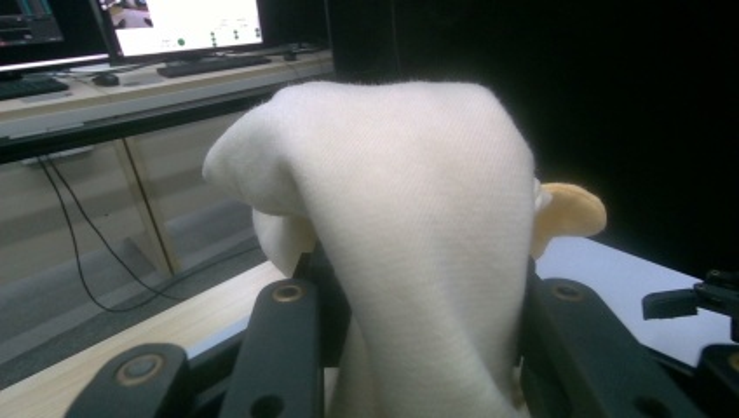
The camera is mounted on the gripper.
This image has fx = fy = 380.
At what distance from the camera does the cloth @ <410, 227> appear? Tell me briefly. The cloth @ <410, 227> has a depth from the camera of 67 millimetres.
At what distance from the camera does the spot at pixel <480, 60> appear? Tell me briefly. The spot at pixel <480, 60> has a depth from the camera of 1287 millimetres.
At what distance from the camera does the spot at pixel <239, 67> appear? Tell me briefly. The spot at pixel <239, 67> has a depth from the camera of 1489 millimetres.
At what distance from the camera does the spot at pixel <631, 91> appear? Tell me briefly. The spot at pixel <631, 91> has a depth from the camera of 938 millimetres.
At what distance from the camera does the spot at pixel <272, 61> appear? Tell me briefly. The spot at pixel <272, 61> has a depth from the camera of 1582 millimetres.
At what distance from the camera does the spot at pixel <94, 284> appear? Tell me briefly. The spot at pixel <94, 284> has a depth from the camera of 1343 millimetres.
